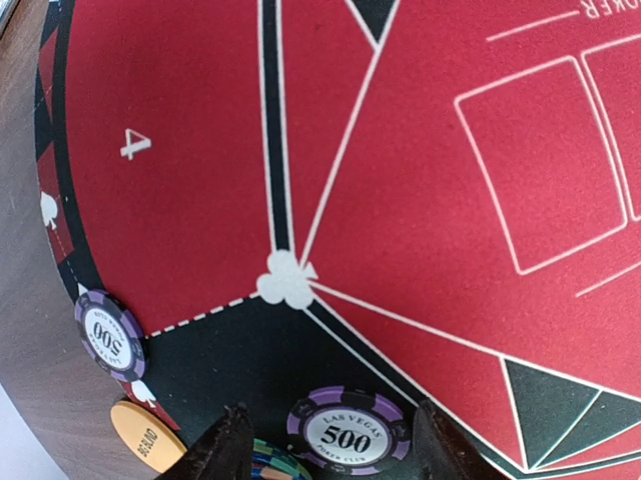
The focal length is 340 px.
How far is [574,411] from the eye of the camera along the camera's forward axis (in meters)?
0.081

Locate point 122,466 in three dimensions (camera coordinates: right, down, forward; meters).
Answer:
(-0.128, 0.134, 0.151)

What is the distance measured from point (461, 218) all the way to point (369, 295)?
30 millimetres

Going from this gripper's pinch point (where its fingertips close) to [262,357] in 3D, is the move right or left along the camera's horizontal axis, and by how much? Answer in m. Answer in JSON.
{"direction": "left", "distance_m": 0.021}

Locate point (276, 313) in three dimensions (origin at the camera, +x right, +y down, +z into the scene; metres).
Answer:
(-0.015, 0.018, 0.091)

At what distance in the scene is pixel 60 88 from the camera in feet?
0.287

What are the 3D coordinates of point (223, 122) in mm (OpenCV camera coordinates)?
(-27, -33, 80)

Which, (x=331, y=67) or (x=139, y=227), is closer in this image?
(x=331, y=67)

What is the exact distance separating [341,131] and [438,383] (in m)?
0.072

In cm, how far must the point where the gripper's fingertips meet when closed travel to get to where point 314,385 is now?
1.3

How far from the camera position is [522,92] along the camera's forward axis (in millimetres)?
63

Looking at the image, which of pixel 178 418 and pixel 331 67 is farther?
pixel 178 418

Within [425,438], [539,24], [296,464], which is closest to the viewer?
[539,24]

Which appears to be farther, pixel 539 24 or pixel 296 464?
pixel 296 464

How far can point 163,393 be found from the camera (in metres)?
0.113

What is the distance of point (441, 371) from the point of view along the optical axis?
86mm

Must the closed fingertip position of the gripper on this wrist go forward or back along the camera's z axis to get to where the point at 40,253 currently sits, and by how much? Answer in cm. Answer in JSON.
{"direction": "forward", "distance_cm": 2.1}

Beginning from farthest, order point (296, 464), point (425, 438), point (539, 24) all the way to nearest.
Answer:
point (296, 464) > point (425, 438) > point (539, 24)

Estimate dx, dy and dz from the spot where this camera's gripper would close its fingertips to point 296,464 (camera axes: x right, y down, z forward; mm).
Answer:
(-13, 22, 7)

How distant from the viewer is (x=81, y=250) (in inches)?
4.05

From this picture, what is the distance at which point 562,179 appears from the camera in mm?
66

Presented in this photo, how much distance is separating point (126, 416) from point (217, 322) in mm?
83

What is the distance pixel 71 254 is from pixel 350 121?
114mm

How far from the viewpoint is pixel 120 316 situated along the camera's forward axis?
0.102 meters

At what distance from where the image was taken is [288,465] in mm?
98

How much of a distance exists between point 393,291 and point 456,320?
0.73 inches

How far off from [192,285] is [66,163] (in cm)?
7.0
